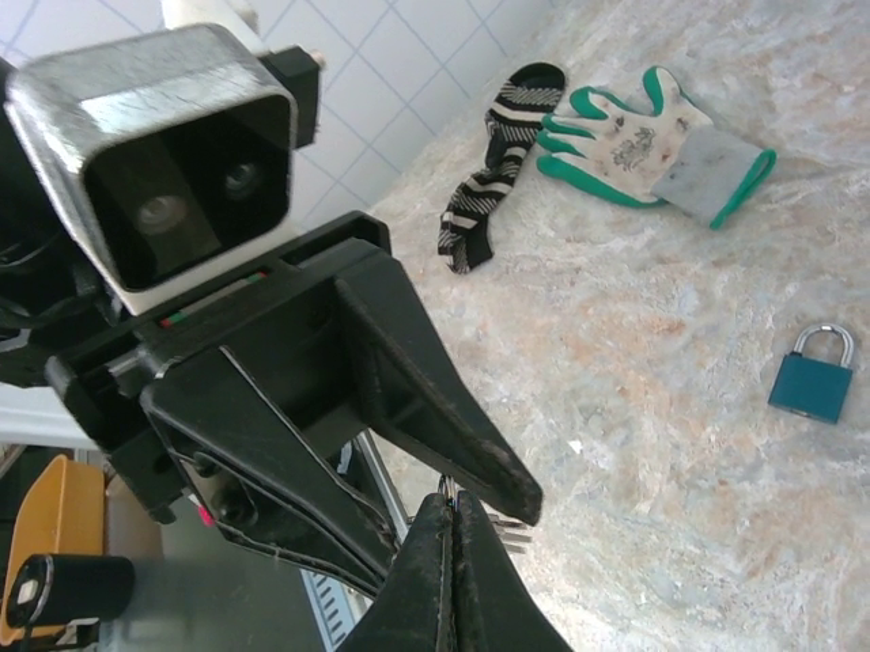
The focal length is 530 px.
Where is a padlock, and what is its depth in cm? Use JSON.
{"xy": [810, 387], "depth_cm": 32.7}
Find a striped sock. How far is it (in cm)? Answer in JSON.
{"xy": [530, 95], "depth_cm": 57.3}
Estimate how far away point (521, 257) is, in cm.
51.7
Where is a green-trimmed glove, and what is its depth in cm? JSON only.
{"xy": [627, 156], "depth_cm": 47.0}
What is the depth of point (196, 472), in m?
0.14
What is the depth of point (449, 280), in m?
0.56
